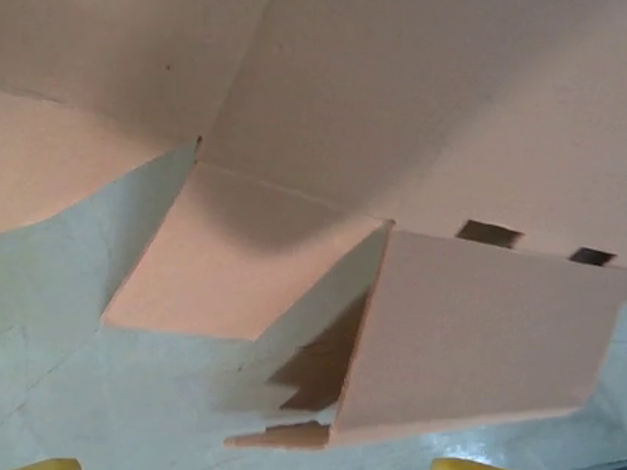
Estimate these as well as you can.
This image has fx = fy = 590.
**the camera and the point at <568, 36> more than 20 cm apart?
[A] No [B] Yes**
[A]

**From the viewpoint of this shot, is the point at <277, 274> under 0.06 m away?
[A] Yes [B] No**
[B]

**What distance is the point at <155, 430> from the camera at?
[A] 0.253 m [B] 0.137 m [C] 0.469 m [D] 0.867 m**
[B]

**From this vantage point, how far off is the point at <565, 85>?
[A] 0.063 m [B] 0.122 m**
[B]

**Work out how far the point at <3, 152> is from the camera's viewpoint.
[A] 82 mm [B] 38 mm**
[A]

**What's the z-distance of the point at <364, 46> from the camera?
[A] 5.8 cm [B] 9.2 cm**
[B]

